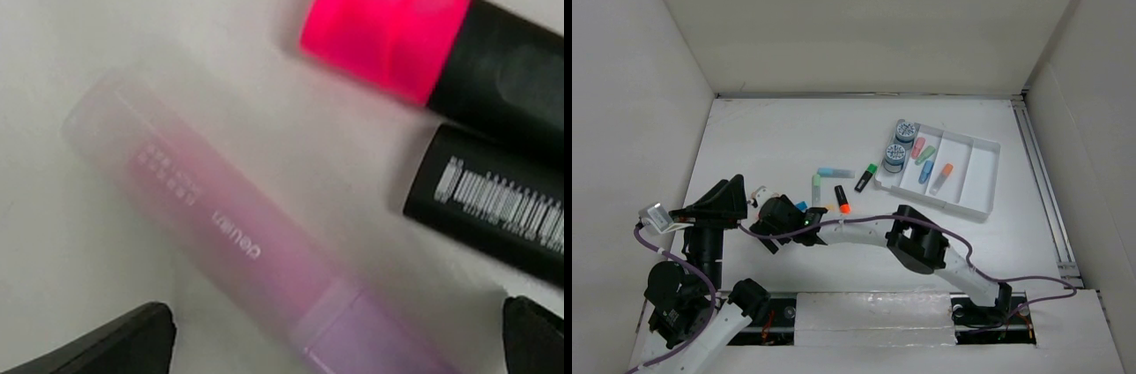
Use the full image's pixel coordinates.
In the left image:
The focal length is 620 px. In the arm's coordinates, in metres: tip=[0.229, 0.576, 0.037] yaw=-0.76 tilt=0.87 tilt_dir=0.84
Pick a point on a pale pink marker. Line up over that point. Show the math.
Pale pink marker: pixel (270, 269)
Going straight down, the gripper lands at: (336, 313)
Gap right in the image ≈ -0.015 m
Gap up in the image ≈ 0.010 m
Image right, in the arm's axes = (cos(yaw), sin(yaw)) = (cos(-0.76), sin(-0.76)) = (0.725, -0.689)
Image up, in the arm's axes = (-sin(yaw), cos(yaw)) = (0.689, 0.725)
Move = gap right × image right + gap up × image up = -0.015 × (0.725, -0.689) + 0.010 × (0.689, 0.725) = (-0.004, 0.018) m
New position = tip + move = (0.229, 0.576) + (-0.004, 0.018) = (0.225, 0.594) m
Length of the move = √((-0.004)² + 0.018²) = 0.018 m
Already lined up (within 0.02 m)? 0.018 < 0.02, so yes
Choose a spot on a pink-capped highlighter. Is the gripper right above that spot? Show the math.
Pink-capped highlighter: pixel (524, 84)
Going straight down, the gripper lands at: (336, 313)
Gap right in the image ≈ 0.042 m
Gap up in the image ≈ 0.051 m
Image right, in the arm's axes = (cos(yaw), sin(yaw)) = (cos(-0.76), sin(-0.76)) = (0.725, -0.689)
Image up, in the arm's axes = (-sin(yaw), cos(yaw)) = (0.689, 0.725)
Move = gap right × image right + gap up × image up = 0.042 × (0.725, -0.689) + 0.051 × (0.689, 0.725) = (0.066, 0.008) m
New position = tip + move = (0.229, 0.576) + (0.066, 0.008) = (0.295, 0.584) m
Length of the move = √(0.066² + 0.008²) = 0.066 m
Lined up (within 0.02 m)? 0.066 ≥ 0.02, so no
